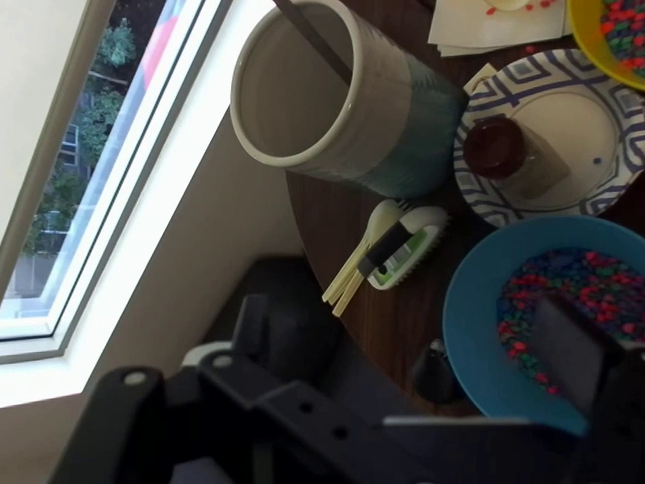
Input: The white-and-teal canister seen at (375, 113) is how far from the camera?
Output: 35.7 cm
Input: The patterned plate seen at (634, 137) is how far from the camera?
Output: 36.8 cm
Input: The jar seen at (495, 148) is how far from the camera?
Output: 35.4 cm
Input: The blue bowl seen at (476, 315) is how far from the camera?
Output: 43.2 cm
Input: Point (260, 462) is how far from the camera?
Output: 9.7 cm
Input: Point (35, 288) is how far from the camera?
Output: 139.7 cm
